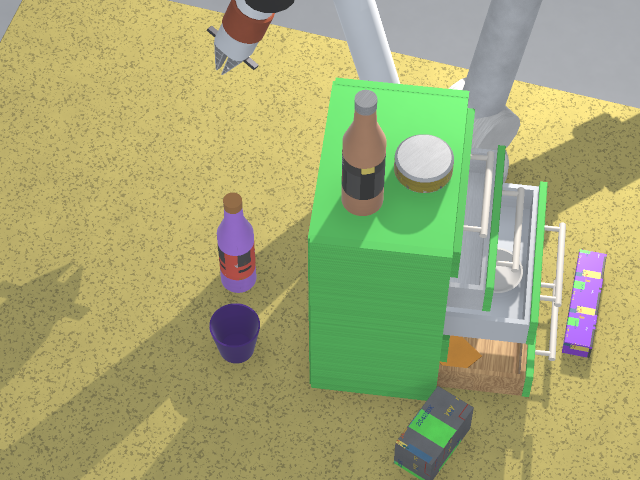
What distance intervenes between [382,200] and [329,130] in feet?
0.498

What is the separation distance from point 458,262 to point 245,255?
1.531ft

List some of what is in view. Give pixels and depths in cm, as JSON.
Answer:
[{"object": "can", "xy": [423, 163], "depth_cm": 235.4}, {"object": "cup", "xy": [235, 331], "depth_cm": 273.0}]

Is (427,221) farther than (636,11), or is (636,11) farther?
(636,11)

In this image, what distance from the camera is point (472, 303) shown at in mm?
2443

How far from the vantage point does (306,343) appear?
272.8cm

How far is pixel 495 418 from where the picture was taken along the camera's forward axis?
8.700ft

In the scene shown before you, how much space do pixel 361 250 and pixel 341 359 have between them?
1.053ft

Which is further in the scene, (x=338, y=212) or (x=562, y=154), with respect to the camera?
(x=562, y=154)

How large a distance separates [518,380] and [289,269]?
0.446 meters

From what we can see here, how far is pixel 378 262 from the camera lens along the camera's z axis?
234.2 cm

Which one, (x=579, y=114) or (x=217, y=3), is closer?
(x=579, y=114)

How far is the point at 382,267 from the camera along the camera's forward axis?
2.352 meters

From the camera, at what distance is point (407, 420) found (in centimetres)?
265.0

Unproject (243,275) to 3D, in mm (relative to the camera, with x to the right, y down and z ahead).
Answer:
(-127, 59, 2739)

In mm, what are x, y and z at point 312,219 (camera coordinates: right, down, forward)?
(-11, -29, 2343)

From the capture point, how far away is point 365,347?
255.0 centimetres

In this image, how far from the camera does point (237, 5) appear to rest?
2587mm
